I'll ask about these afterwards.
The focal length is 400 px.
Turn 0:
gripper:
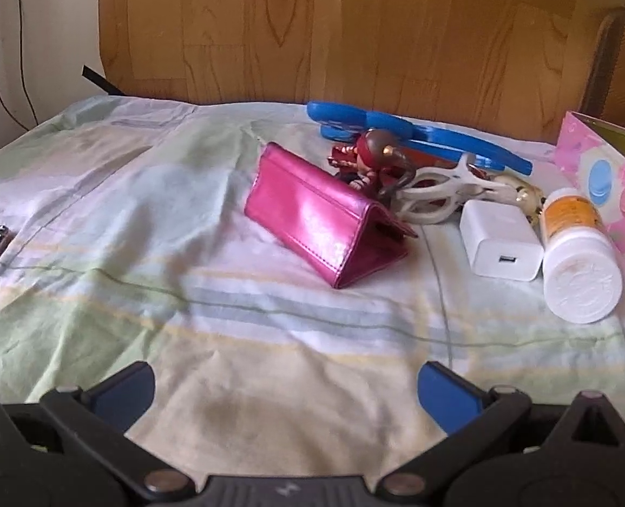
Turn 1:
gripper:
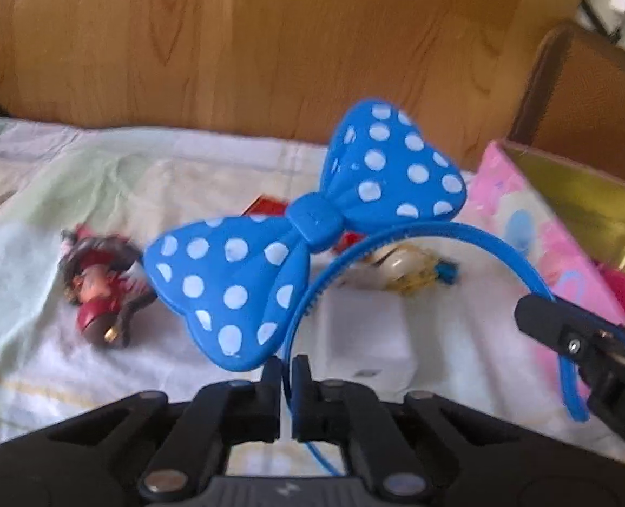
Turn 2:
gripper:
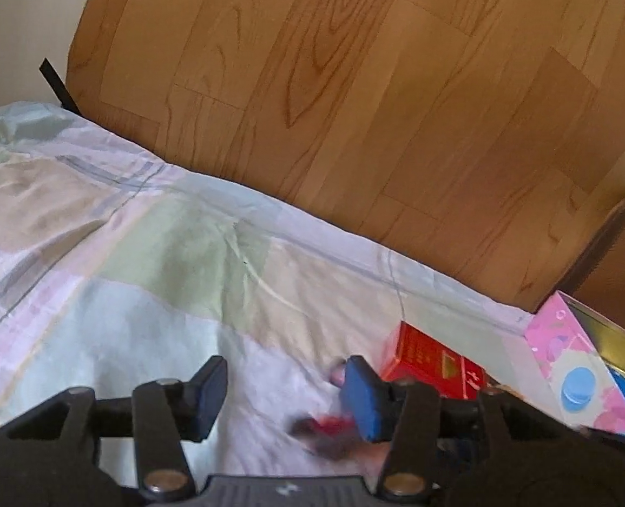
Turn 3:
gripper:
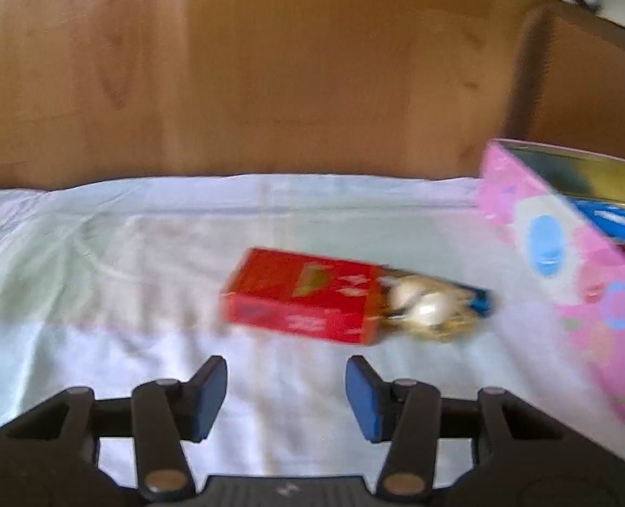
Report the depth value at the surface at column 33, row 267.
approx. 25.5 cm
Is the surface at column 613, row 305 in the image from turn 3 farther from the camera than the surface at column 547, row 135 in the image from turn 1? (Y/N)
N
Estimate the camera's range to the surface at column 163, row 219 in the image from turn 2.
approx. 30.7 cm
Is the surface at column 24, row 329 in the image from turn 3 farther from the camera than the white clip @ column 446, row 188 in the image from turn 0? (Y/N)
N
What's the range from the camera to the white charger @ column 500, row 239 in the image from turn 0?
approx. 22.6 cm
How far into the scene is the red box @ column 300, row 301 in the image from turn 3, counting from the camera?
approx. 22.3 cm
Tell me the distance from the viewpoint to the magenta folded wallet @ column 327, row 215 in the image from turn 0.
approx. 21.6 cm
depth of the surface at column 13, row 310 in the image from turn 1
approx. 19.4 cm
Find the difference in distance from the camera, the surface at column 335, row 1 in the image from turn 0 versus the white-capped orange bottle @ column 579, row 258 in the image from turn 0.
approx. 24.9 cm
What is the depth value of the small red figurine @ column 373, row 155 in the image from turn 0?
approx. 26.5 cm
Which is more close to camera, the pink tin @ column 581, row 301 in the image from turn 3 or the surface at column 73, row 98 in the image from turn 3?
the pink tin @ column 581, row 301 in the image from turn 3
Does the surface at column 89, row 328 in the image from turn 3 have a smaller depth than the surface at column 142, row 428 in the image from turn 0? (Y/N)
N
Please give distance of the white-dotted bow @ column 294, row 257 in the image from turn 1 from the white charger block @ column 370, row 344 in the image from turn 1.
approx. 6.9 cm
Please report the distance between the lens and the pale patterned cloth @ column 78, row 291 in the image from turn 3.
approx. 24.5 cm
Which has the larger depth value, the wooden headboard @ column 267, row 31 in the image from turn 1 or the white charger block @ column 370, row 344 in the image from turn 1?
the wooden headboard
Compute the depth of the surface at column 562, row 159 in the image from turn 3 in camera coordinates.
approx. 39.1 cm
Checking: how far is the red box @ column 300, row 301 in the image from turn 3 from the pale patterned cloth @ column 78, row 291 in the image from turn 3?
approx. 15.7 cm
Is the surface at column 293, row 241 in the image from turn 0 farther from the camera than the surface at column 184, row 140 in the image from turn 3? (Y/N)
N
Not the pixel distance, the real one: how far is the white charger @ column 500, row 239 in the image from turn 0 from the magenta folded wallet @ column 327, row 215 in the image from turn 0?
approx. 10.7 cm
